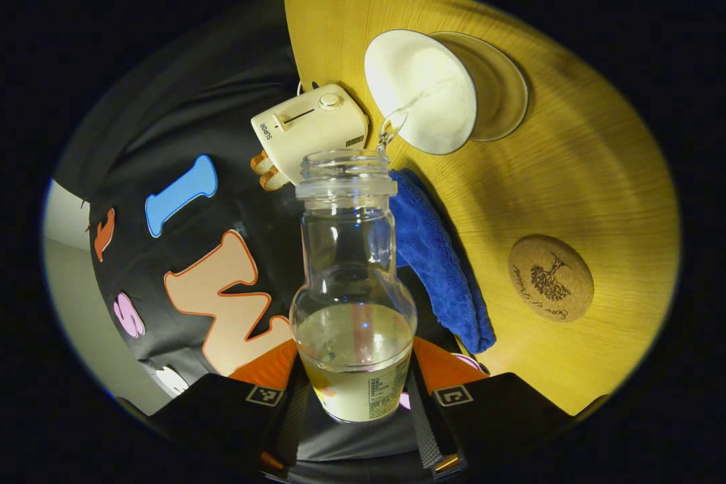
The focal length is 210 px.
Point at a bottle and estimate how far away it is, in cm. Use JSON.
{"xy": [352, 313], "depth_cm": 8.3}
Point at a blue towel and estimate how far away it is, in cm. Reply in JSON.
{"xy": [424, 243], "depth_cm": 25.3}
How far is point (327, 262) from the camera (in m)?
0.085
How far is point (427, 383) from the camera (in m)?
0.079
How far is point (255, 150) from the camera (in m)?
0.422
